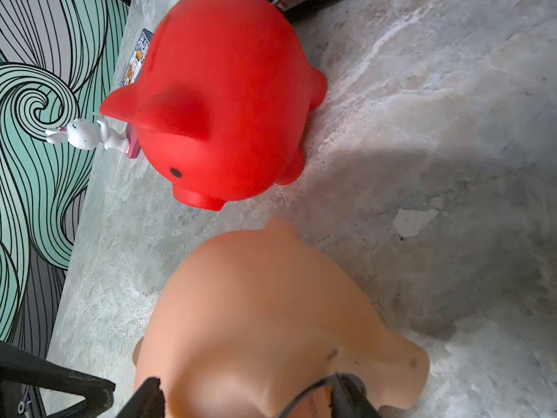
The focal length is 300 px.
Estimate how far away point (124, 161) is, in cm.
44.2
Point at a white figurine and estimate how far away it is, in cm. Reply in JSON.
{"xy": [87, 135], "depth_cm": 36.8}
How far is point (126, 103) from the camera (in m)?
0.174
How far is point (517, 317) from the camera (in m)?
0.118
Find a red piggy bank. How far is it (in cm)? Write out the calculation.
Pixel: (218, 104)
Opposite edges: (152, 165), (297, 37)
Apparent span = √((297 − 152)² + (165 − 37)²) = 193 px
True span ≈ 10.4 cm
Depth = focal length × true span / apparent span = 300 × 10.4 / 193 = 16.2 cm
